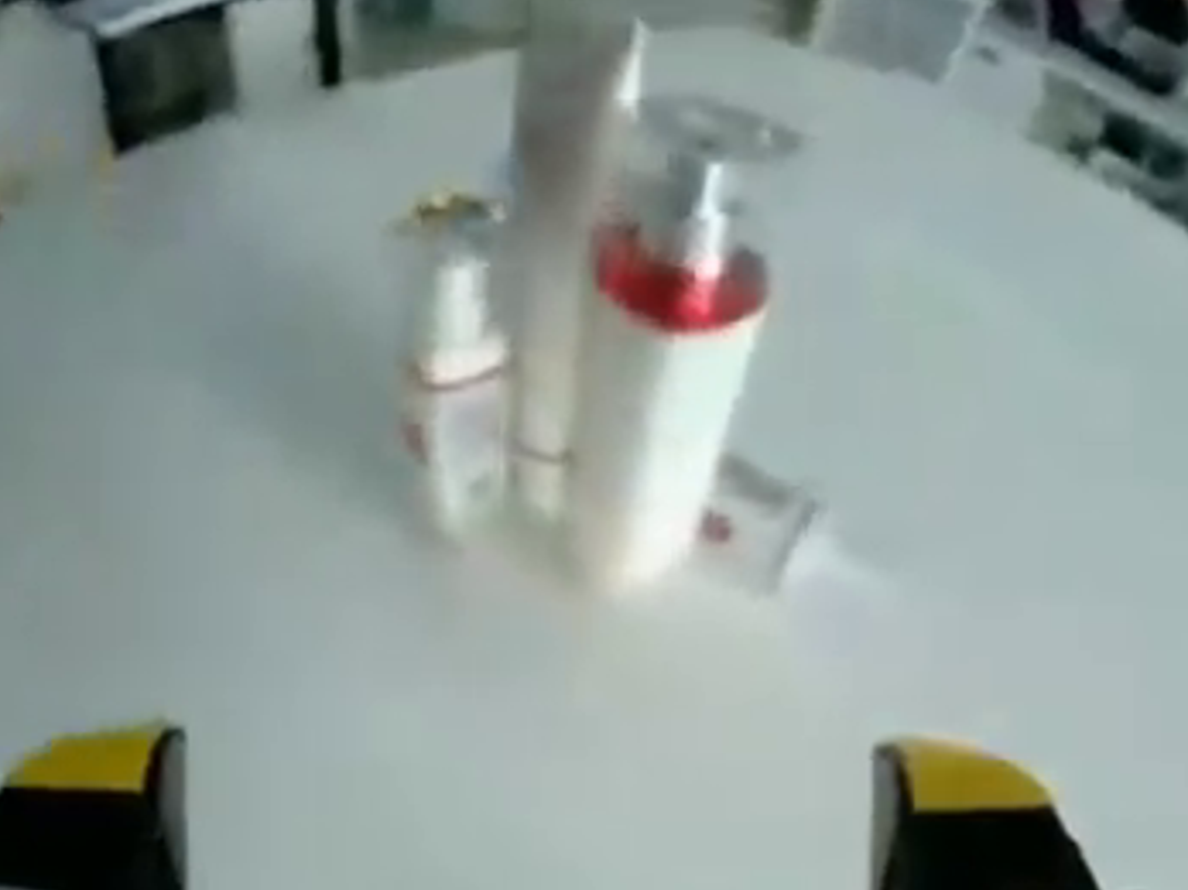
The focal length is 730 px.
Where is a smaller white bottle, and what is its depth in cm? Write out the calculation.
Location: (457, 344)
Edge pixels: (402, 381), (504, 381)
Size in pixels = 504 - 402 = 102 px
Real size ~ 3.1 cm
Distance = focal length * real size / size in pixels = 730 * 3.1 / 102 = 22.2 cm
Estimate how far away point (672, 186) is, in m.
0.165
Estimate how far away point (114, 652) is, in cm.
22.3
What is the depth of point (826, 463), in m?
0.306
